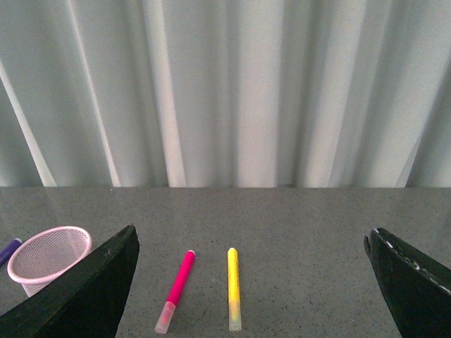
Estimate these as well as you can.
Input: left/right distance from the fingertips to the pink pen located at (x=165, y=318)
(Unit: meters) Digits only. Positive means right.
Output: -0.086
Input: Compute the distance along the gripper's forward axis from the finger tips to the pink pen located at (x=165, y=318). (Unit: meters) Digits only.
Output: 0.139
